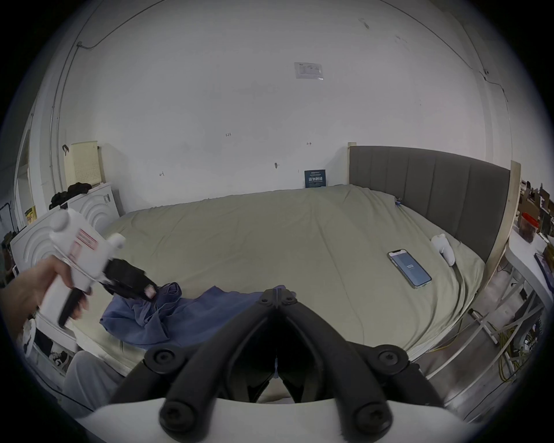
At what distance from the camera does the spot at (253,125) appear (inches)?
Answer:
42.9 inches.
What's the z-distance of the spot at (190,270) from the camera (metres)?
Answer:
0.413 metres.
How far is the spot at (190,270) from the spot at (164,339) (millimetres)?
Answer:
254 millimetres.
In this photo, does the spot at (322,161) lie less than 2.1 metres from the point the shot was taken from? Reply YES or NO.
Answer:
YES.
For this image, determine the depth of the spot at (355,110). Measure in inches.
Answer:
42.1 inches.
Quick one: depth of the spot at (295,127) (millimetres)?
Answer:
1122 millimetres.
